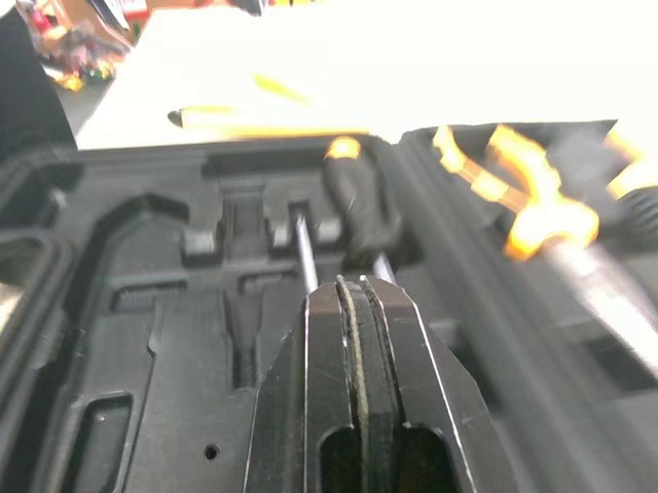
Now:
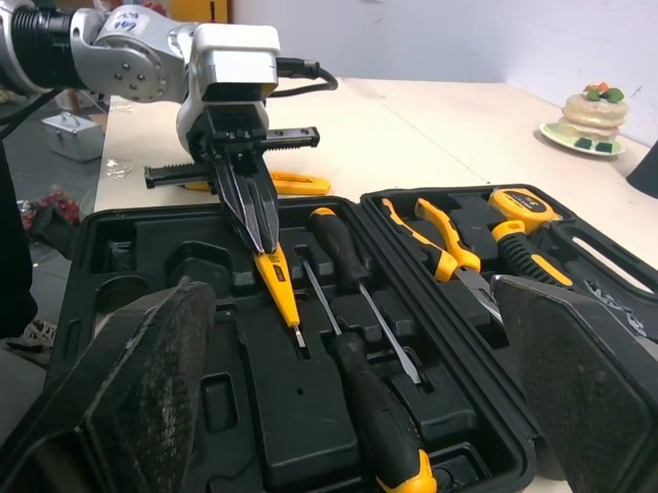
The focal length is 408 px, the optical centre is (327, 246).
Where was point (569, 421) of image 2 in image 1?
on the gripper
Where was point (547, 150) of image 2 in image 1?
out of view
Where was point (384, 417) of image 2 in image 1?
out of view
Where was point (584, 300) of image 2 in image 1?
on the gripper
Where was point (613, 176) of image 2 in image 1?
out of view
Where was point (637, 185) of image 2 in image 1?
out of view
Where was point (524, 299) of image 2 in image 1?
on the gripper
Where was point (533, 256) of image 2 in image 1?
out of view
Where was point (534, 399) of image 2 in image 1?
on the gripper
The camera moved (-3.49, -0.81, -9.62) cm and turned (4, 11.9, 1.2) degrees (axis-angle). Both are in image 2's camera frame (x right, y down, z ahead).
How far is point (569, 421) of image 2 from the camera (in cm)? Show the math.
Same point in image 1: it moves with the camera, so can't triangulate
Depth ≈ 7.1 cm
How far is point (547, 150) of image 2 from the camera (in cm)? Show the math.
Same point in image 1: out of view, so can't triangulate
Depth ≈ 58.1 cm
